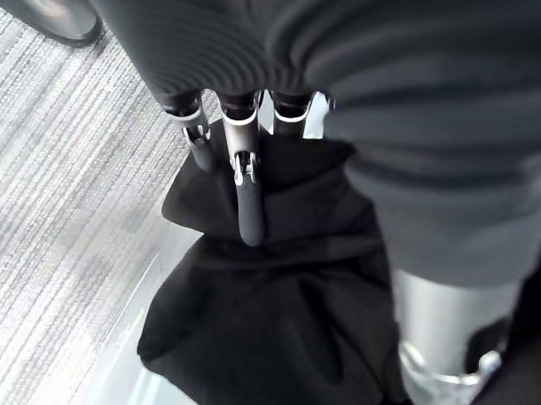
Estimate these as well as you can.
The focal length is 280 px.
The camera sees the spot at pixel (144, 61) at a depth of 80 millimetres.
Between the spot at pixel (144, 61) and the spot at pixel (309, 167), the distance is 86 millimetres.
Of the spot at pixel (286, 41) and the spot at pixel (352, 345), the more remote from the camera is the spot at pixel (352, 345).
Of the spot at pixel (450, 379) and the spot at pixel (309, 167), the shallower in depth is the spot at pixel (450, 379).
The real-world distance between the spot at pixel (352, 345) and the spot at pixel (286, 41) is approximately 130 millimetres.
